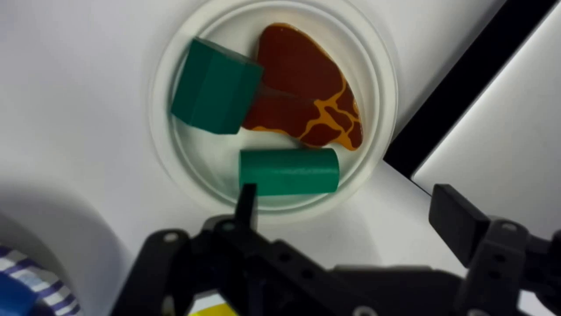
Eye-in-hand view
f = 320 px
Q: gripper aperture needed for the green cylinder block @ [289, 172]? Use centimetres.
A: Maybe 3.0 centimetres.
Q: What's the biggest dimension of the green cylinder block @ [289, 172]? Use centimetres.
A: Probably 6.4 centimetres.
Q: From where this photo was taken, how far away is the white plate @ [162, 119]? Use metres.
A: The white plate @ [162, 119] sits about 0.189 metres away.
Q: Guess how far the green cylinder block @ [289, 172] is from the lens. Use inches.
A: 8.0 inches.
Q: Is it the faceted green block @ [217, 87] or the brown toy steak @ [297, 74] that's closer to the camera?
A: Closer: the faceted green block
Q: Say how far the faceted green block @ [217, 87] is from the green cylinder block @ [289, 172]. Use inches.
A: Straight line: 2.7 inches.
